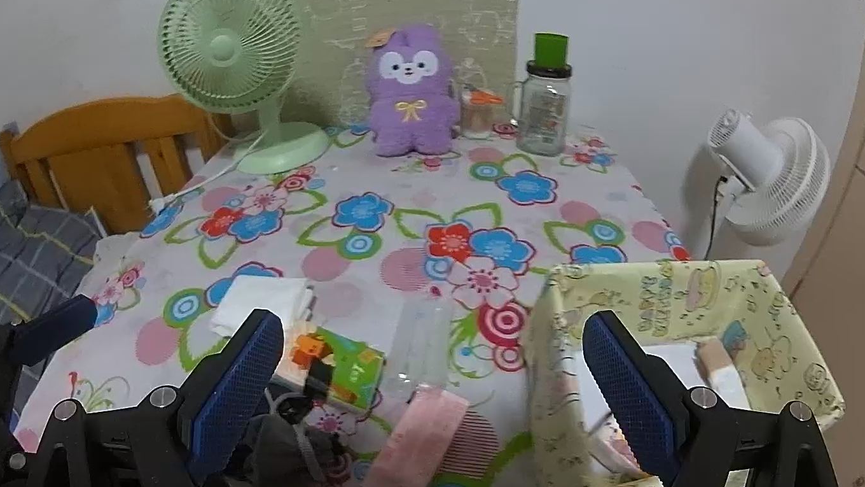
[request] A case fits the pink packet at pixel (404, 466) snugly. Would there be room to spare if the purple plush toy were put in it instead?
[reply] no
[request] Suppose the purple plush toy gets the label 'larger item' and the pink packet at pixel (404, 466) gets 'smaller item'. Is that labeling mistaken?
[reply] no
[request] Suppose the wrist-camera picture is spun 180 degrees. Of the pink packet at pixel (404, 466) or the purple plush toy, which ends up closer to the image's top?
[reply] the pink packet
